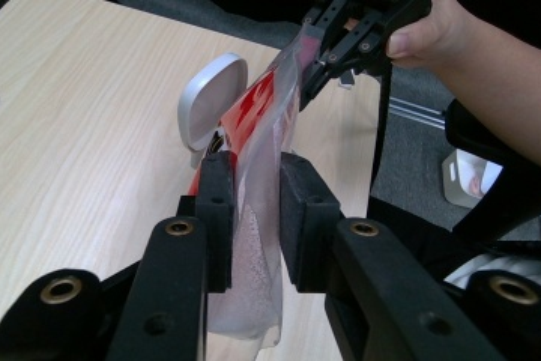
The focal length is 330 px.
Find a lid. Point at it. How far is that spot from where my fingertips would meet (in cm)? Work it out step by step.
Where the fingertips would meet: at (260, 186), depth ≈ 11.2 cm
Lid: at (214, 87), depth ≈ 25.1 cm
Ahead = object depth − fingertip depth = 25.1 − 11.2 = 13.9 cm
Right of the fingertips ≈ -2.3 cm
Down from the fingertips ≈ -7.3 cm
Straight-line distance = √(ahead² + right² + down²) = √(13.9² + (-2.3)² + (-7.3)²) = 15.9 cm
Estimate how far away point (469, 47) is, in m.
0.305
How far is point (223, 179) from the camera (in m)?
0.096
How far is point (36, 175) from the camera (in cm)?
38.4
